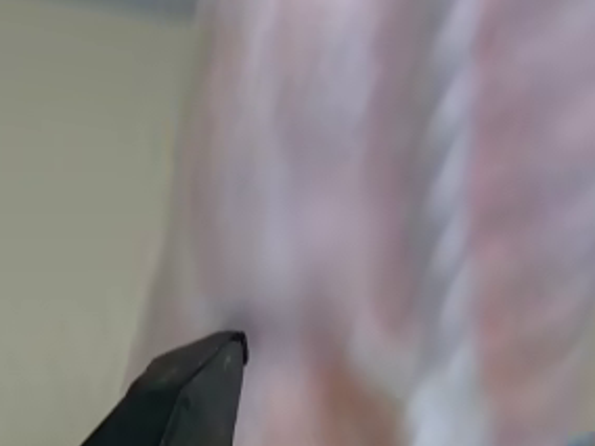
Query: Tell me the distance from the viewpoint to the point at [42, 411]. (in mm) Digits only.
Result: 418
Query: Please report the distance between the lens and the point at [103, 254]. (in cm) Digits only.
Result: 55.1
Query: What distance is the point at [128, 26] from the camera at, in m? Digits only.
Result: 0.947
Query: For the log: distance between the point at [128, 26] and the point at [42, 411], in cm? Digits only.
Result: 61.4
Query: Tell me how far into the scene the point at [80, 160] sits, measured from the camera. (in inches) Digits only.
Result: 25.7
